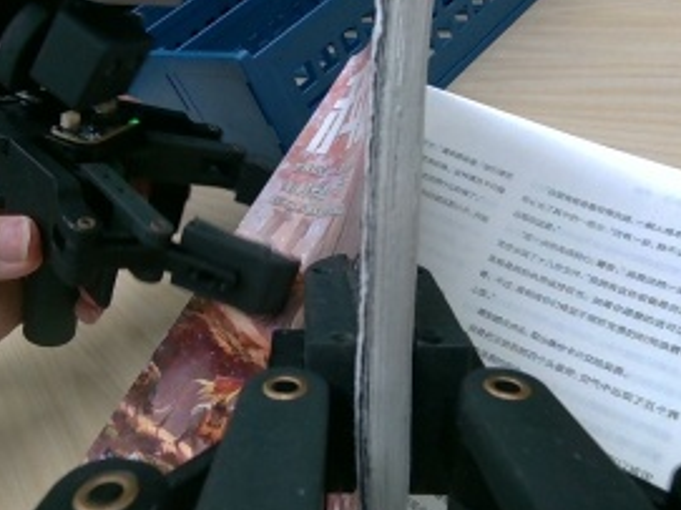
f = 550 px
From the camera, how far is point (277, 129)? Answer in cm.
27.4 centimetres

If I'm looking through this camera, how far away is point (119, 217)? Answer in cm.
17.5 centimetres

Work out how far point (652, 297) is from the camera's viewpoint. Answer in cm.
19.6 centimetres

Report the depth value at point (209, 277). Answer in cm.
17.6 centimetres

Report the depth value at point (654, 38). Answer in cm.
30.5 centimetres

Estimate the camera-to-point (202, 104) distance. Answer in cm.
30.4 centimetres

